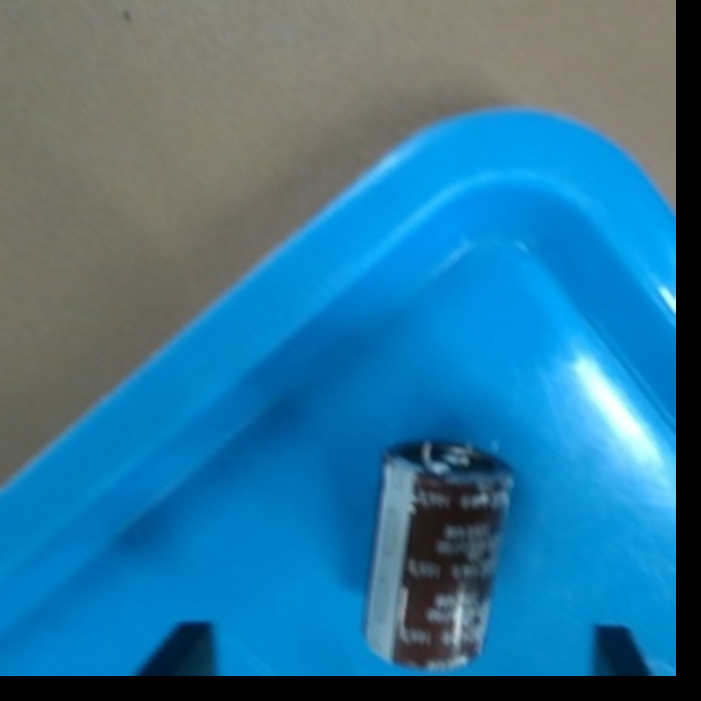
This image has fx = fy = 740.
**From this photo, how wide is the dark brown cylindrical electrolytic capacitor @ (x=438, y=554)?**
Approximately 2.7 centimetres

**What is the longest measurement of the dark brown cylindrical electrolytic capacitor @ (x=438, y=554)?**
Approximately 5.2 centimetres

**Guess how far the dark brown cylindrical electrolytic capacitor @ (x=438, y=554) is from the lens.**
Approximately 15.8 centimetres

